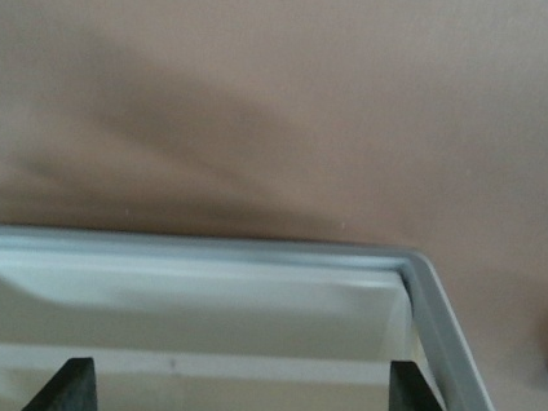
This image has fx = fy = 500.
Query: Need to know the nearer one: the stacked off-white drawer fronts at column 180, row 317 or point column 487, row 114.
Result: point column 487, row 114
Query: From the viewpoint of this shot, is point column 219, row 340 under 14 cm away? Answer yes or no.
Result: no
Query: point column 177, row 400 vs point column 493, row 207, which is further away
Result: point column 493, row 207
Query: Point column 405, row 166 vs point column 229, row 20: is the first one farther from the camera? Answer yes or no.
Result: yes
